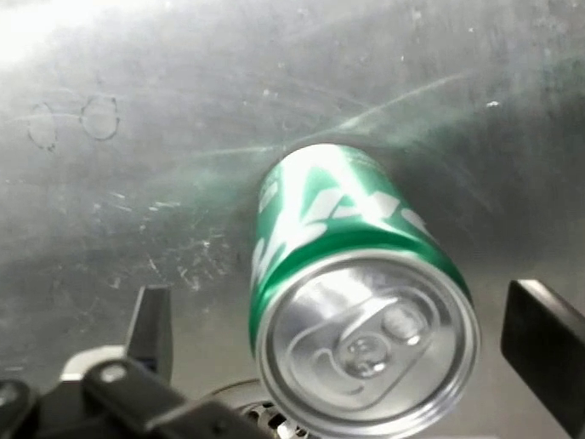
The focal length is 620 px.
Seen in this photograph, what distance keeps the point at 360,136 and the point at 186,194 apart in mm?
72

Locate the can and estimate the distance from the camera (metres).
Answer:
[362,290], 0.151 metres

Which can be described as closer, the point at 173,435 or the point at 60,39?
the point at 173,435

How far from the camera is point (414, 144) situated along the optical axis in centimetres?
24.8

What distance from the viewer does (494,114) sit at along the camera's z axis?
24.6cm

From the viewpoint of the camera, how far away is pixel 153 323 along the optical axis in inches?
5.19

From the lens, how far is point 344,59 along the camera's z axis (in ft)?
0.780

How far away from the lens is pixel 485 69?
241mm

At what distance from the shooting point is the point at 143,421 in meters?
0.095

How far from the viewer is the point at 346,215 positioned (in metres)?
0.163

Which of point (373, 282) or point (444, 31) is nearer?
point (373, 282)

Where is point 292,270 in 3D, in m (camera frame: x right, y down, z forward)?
(0.000, 0.012, 0.151)

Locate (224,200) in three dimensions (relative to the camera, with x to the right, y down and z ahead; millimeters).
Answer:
(-27, -8, 249)

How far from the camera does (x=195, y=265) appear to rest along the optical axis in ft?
0.840

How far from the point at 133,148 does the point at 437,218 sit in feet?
0.406

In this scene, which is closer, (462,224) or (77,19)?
(77,19)

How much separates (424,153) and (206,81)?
3.47 inches

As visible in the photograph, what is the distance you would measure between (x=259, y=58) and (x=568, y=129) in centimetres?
11.8
